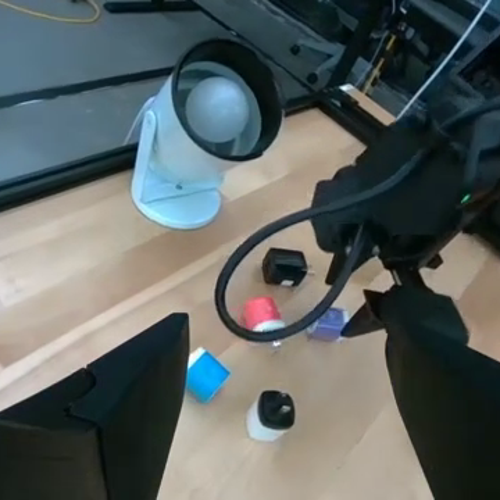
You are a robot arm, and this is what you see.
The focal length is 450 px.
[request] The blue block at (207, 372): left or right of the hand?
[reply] Easy: left.
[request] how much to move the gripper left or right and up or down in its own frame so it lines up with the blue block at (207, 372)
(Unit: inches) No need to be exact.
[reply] It's 2 in left and 6 in down in the gripper's frame.
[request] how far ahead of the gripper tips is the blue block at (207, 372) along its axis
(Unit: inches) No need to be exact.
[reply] Approx. 8 in.
